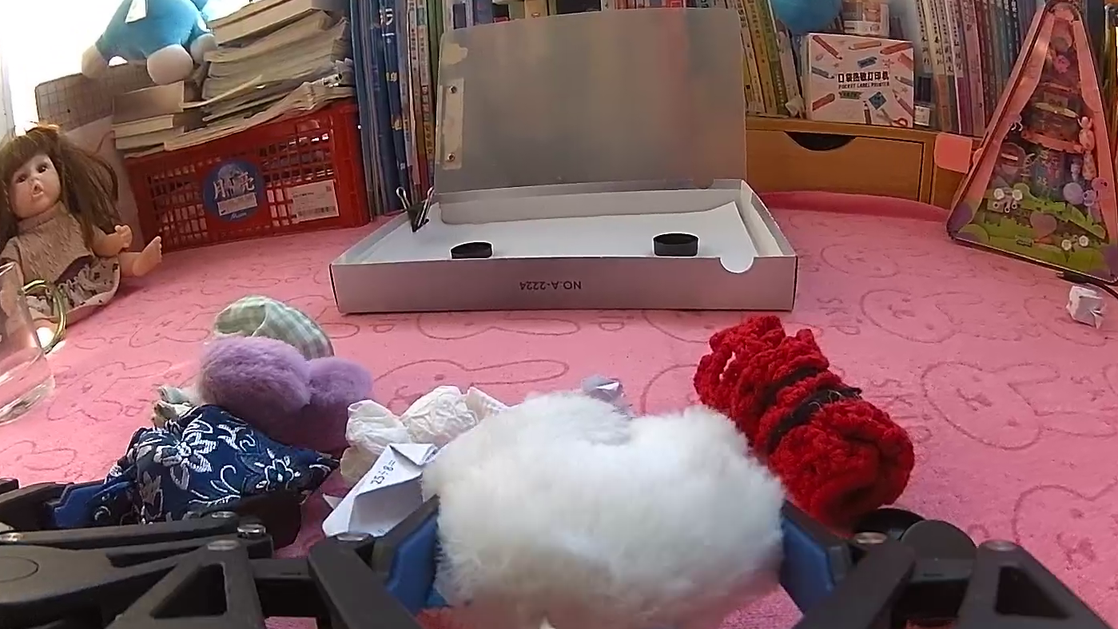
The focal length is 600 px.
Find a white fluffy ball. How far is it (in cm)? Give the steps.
Pixel: (606, 494)
Endpoints: (438, 520), (781, 535)
Apparent size = sqrt((781 - 438)^2 + (535 - 520)^2) = 343 px
Real size: about 6.9 cm
Depth = focal length * real size / apparent size = 600 * 6.9 / 343 = 12.1 cm
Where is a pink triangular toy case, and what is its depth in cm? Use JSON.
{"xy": [1047, 173], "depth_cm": 40.3}
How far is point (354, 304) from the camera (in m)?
0.37
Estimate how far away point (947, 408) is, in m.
0.25
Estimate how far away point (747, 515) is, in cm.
11.4
